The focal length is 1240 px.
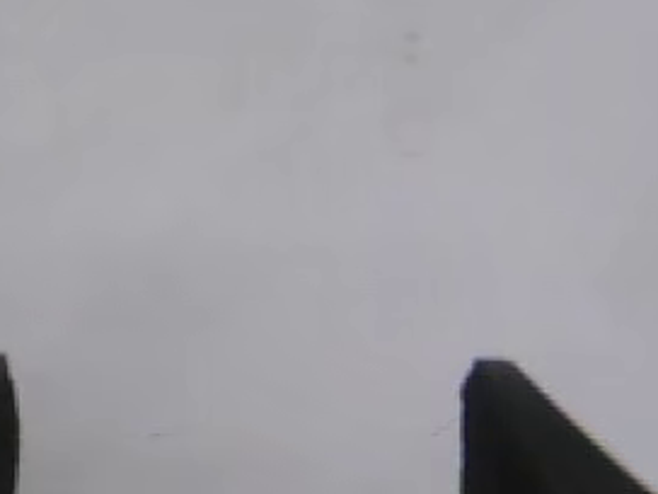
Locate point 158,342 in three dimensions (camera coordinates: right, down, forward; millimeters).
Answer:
(-51, 29, 375)

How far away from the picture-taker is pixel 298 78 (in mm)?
444

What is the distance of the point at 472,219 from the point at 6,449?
0.306 metres

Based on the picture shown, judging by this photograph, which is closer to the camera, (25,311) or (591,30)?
(25,311)

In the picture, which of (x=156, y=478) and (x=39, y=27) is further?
(x=39, y=27)

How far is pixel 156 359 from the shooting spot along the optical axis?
372 millimetres

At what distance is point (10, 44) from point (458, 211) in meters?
0.176

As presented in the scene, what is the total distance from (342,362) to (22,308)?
0.325 feet

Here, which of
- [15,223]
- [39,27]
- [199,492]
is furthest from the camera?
[39,27]

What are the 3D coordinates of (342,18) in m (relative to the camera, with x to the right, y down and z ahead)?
(0.005, -0.086, 0.464)

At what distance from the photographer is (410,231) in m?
0.405

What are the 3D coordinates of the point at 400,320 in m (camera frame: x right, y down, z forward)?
(0.022, 0.022, 0.385)

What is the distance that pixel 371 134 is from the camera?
0.430m

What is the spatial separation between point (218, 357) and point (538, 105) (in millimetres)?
151

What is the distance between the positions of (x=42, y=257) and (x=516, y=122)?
169 millimetres

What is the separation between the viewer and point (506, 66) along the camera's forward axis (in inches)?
17.77

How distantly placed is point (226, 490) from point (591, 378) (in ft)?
0.367

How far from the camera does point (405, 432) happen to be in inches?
14.27

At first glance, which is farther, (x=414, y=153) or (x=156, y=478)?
(x=414, y=153)

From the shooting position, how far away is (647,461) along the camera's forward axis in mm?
362

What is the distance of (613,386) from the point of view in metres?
0.375

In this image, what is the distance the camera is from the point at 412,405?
367 millimetres

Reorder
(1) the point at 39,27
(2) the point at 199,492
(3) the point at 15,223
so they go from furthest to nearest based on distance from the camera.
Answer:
(1) the point at 39,27, (3) the point at 15,223, (2) the point at 199,492
